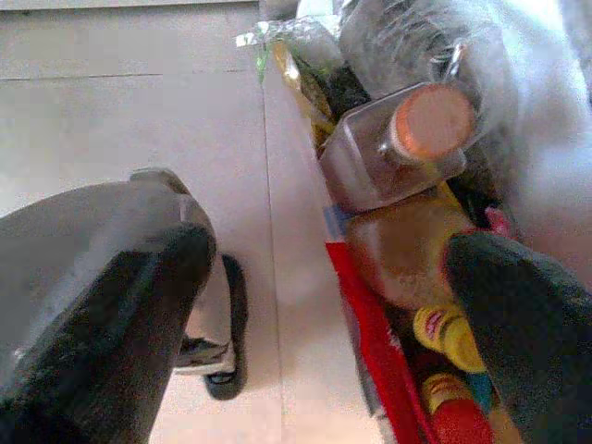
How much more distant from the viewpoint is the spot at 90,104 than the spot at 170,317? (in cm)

~50.3 cm

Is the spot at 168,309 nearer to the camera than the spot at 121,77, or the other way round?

the spot at 168,309

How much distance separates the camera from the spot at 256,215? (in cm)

~59.1 cm

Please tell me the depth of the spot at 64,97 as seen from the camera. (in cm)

~57.9 cm

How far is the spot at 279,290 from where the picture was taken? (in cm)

~58.0 cm

